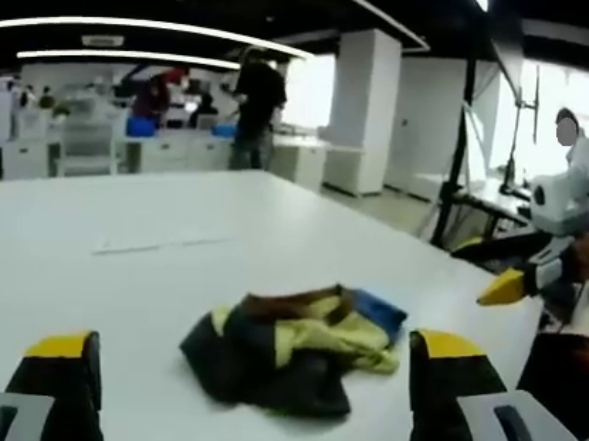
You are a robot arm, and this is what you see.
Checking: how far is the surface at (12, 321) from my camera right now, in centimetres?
Approx. 23.2 cm

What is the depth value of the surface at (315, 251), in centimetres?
Approx. 60.9 cm

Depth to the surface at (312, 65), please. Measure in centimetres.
Approx. 524.8 cm

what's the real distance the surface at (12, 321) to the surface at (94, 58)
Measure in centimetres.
Approx. 679.2 cm

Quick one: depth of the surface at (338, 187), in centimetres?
Approx. 455.4 cm

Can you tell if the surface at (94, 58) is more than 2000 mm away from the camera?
Yes

